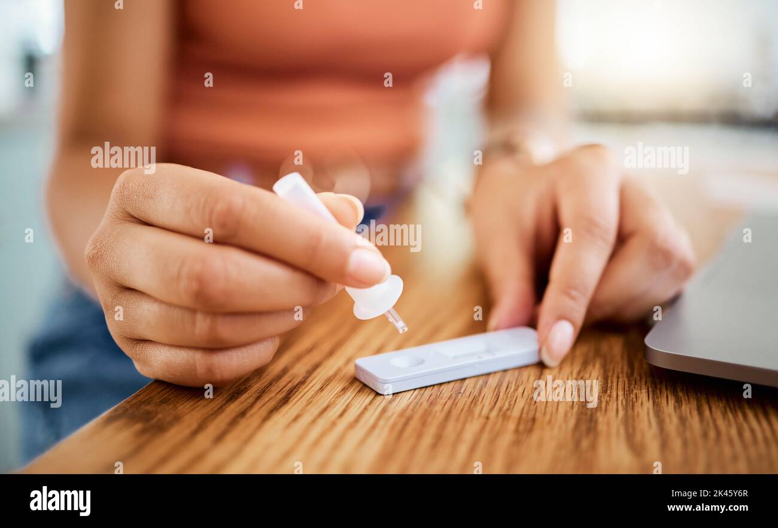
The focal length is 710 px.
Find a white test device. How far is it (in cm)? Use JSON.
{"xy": [448, 360], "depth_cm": 23.8}
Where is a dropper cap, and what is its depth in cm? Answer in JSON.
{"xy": [360, 297], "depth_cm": 22.4}
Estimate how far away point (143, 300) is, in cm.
22.3
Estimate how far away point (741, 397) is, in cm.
22.3
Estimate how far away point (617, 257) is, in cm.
28.9
